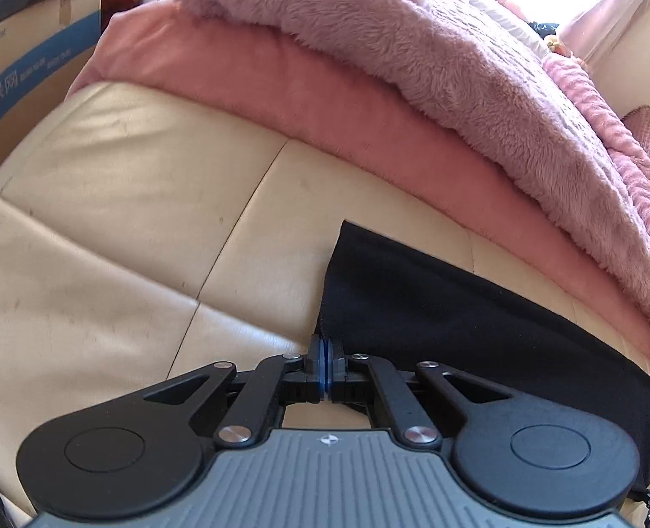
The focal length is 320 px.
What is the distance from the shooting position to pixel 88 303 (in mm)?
165

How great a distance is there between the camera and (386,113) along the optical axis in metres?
0.314

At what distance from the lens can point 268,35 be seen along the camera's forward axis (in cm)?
29.2

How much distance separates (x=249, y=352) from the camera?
0.191 metres

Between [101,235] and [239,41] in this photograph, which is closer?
[101,235]

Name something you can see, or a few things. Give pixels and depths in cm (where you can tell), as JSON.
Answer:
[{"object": "blue band", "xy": [35, 65]}, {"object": "pink sheet", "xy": [285, 95], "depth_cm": 29.4}]

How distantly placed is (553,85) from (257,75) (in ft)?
5.011

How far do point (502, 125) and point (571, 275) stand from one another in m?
0.246

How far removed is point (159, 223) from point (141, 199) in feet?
0.094

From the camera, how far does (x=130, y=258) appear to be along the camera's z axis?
189mm

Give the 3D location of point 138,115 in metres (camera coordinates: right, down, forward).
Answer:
(-0.181, -0.144, 0.242)

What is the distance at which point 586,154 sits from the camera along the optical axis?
273mm

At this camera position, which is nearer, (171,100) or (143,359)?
(143,359)

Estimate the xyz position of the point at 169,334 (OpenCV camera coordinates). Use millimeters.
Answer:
(-98, 44, 178)

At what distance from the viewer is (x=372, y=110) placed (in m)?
0.310

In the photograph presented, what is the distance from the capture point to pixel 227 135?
26.5 centimetres

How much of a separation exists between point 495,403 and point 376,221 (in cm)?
22.4

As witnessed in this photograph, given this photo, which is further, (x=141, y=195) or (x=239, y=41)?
(x=239, y=41)
